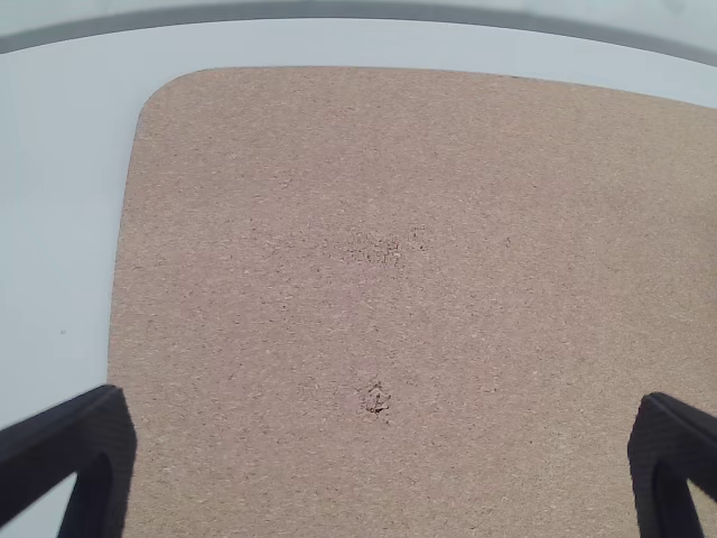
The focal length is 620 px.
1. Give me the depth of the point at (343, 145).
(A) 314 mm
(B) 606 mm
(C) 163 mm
(A) 314 mm
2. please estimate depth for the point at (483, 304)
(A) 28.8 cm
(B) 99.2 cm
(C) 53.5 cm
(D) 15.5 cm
(A) 28.8 cm
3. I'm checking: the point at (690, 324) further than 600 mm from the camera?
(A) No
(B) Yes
(A) No
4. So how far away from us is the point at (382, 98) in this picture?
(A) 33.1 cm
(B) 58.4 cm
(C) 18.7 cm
(A) 33.1 cm
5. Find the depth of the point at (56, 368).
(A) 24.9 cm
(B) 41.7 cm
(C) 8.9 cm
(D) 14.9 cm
(A) 24.9 cm
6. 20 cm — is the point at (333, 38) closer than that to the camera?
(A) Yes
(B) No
(B) No
